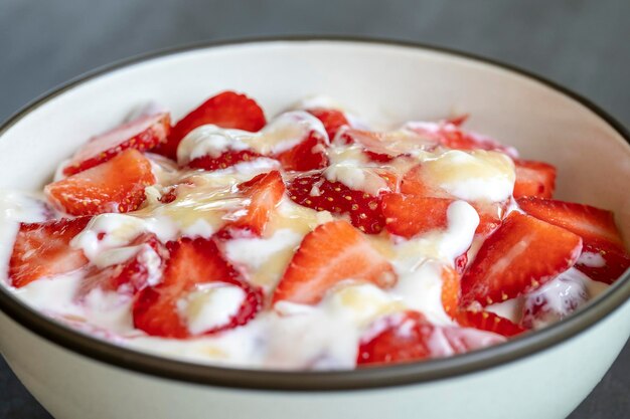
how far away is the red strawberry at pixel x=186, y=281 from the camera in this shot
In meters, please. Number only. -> 0.325
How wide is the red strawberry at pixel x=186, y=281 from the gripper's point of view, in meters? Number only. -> 0.026
